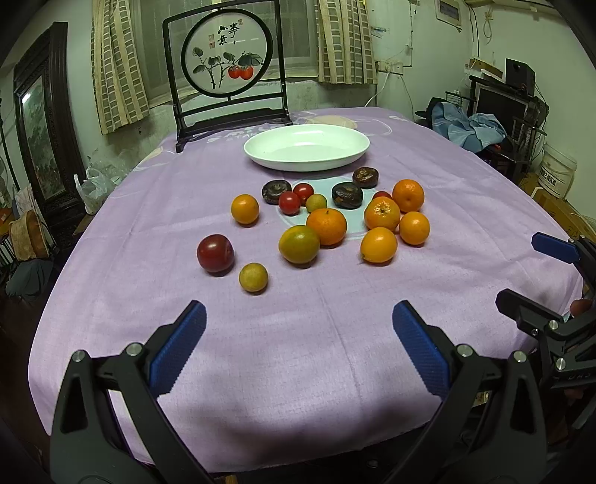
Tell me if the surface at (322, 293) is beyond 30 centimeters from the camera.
No.
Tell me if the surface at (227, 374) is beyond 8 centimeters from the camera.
Yes.
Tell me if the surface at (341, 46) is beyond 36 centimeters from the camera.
Yes.
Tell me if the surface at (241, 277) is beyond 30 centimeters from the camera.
No.
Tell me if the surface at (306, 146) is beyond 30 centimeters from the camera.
Yes.
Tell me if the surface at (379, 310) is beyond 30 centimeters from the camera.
No.
